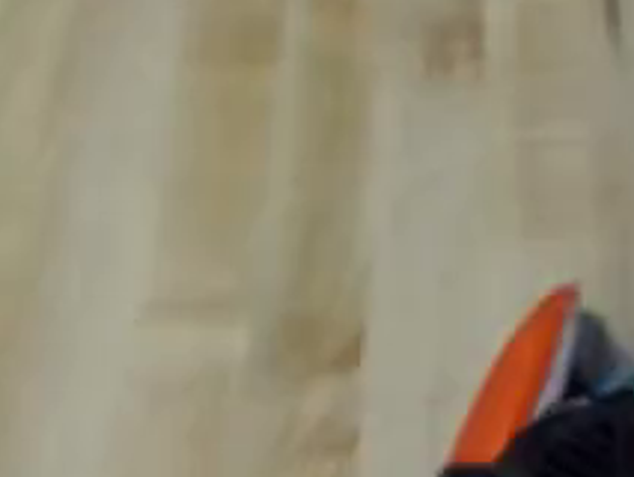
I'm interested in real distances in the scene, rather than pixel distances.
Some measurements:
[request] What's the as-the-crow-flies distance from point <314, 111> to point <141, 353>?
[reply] Around 13.0 cm.
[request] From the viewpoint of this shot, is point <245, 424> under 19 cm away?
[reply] No.
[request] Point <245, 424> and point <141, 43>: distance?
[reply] Around 19.4 cm.
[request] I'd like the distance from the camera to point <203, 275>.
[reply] Around 44.3 cm.
